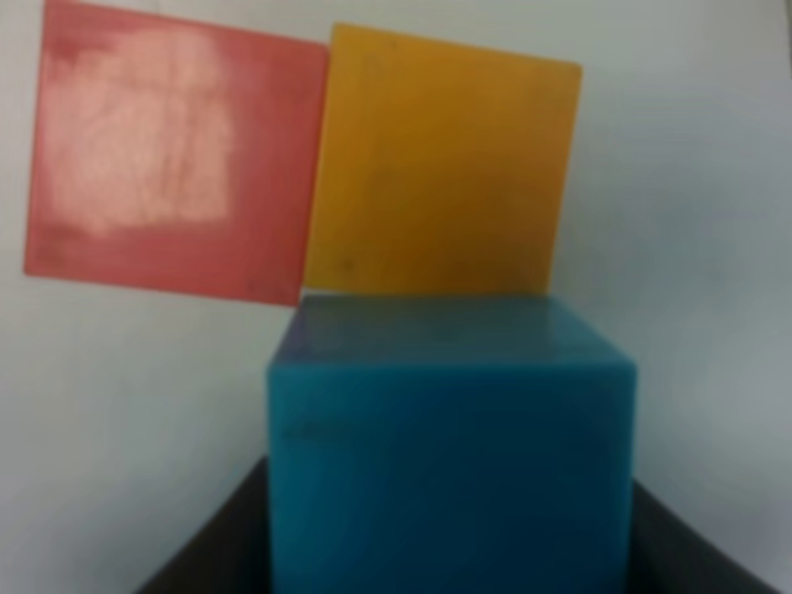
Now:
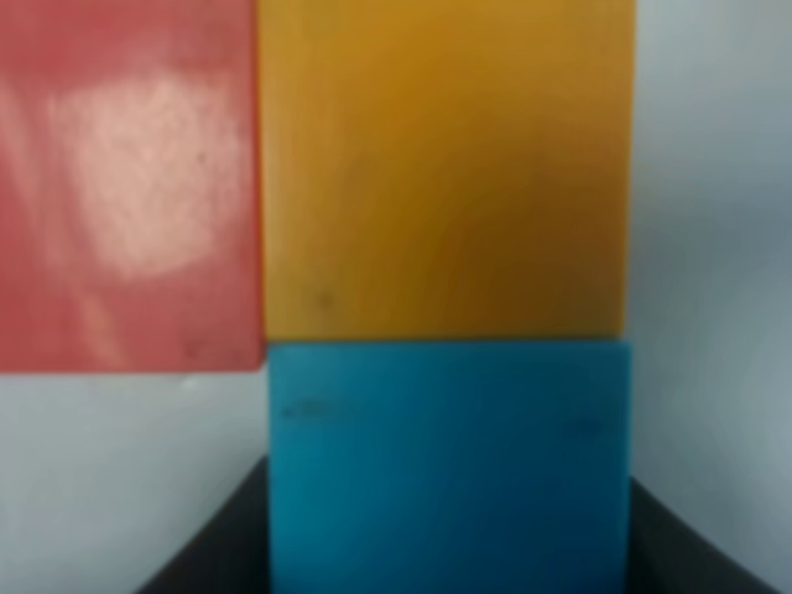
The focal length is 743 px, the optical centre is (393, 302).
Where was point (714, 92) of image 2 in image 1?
[656, 106]
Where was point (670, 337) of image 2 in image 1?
[598, 281]
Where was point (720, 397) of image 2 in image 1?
[626, 331]
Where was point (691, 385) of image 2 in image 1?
[607, 319]
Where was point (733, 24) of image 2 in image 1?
[677, 59]
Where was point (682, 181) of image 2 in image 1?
[624, 168]
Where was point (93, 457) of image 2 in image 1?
[157, 305]
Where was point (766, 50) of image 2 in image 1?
[697, 82]
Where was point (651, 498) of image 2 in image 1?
on the gripper
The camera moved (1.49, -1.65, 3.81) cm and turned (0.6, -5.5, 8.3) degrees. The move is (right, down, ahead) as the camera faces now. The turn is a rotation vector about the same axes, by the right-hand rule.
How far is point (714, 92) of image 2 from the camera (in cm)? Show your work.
Same point in image 1: (656, 106)
Lens distortion: small
Corrected for the turn = (656, 106) rotated by (-0.6, 5.5, -8.3) degrees = (706, 65)
Shift in y = 65 - 92 = -27 px
Pixels from centre = 65 - 302 = -237 px
Depth = (focal length * move down - pixels from centre * move ahead) / shift = (743 * (-1.65) - (-237) * 3.81) / (-27) = (-1225.95 - (-902.97)) / (-27) = -322.98 / (-27) = 12.0 cm
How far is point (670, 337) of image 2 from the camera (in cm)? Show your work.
Same point in image 1: (598, 281)
Lens distortion: small
Corrected for the turn = (598, 281) rotated by (-0.6, 5.5, -8.3) degrees = (672, 253)
Shift in y = 253 - 337 = -84 px
Pixels from centre = 253 - 302 = -49 px
Depth = (focal length * move down - pixels from centre * move ahead) / shift = (743 * (-1.65) - (-49) * 3.81) / (-84) = (-1225.95 - (-186.69)) / (-84) = -1039.26 / (-84) = 12.4 cm
